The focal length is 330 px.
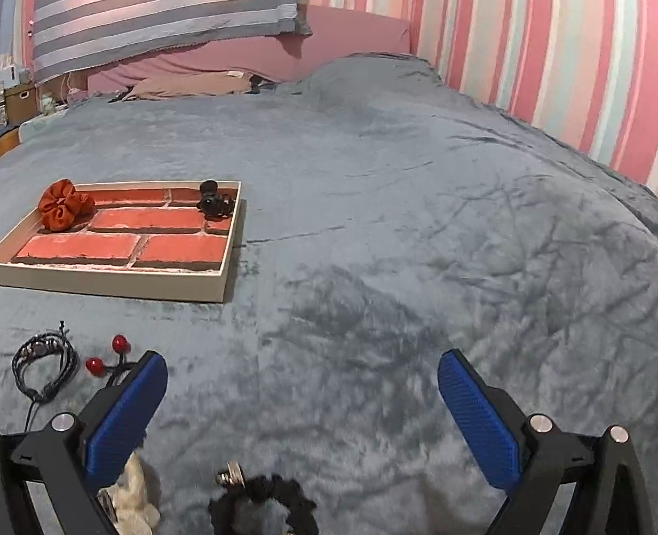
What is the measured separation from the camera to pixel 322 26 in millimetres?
1547

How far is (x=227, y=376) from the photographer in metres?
0.25

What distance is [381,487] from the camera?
0.19 metres

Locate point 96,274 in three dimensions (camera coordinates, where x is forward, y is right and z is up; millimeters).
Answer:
(269, -229, -8)

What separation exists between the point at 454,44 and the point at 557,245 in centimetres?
150.6

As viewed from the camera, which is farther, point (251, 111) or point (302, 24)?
point (302, 24)

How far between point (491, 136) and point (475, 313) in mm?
417

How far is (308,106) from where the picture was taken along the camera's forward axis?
1.23 metres

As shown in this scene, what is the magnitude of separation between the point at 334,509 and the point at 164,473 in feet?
0.38

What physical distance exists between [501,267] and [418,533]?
0.30 m

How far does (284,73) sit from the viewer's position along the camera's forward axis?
1643mm

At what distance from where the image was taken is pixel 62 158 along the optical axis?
606 mm

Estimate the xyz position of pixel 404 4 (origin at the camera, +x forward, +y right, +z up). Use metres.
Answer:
(1.594, 0.539, 1.686)

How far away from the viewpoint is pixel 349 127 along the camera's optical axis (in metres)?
0.91

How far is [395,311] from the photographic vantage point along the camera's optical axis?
1.074ft

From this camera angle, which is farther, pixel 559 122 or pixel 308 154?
pixel 559 122

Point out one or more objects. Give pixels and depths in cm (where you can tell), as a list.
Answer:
- brick-pattern floor (214, 280): 29.5 cm
- black scrunchie (265, 517): 16.5 cm
- dark cord bracelet (44, 365)
- black hair clip (214, 201): 42.5 cm
- grey blanket (433, 221): 44.4 cm
- orange scrunchie (62, 205): 36.2 cm

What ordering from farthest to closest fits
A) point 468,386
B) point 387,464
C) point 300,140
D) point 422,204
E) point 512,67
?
1. point 512,67
2. point 300,140
3. point 422,204
4. point 387,464
5. point 468,386
